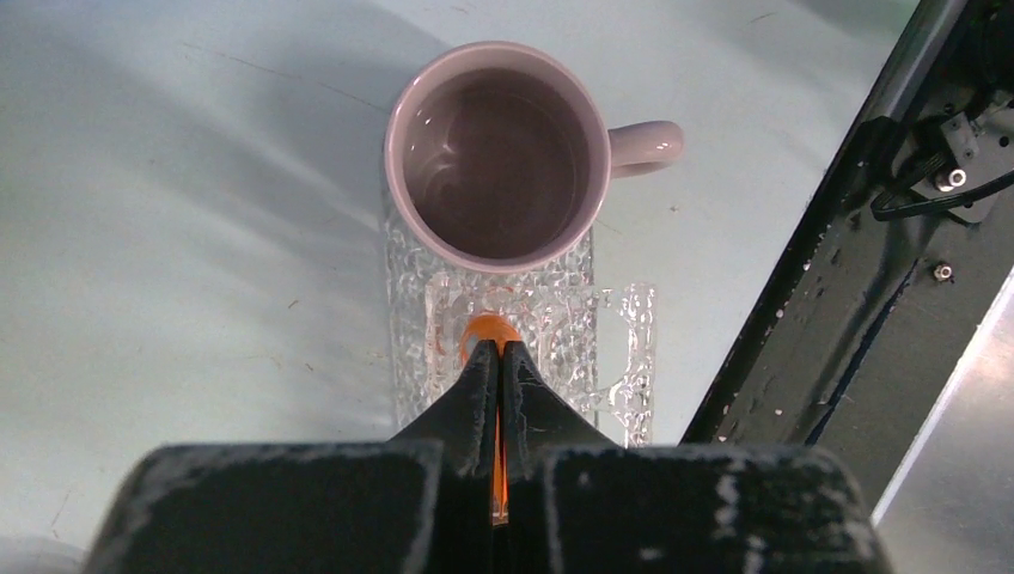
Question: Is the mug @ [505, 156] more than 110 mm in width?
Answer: no

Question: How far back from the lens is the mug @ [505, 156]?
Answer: Around 27.8 cm.

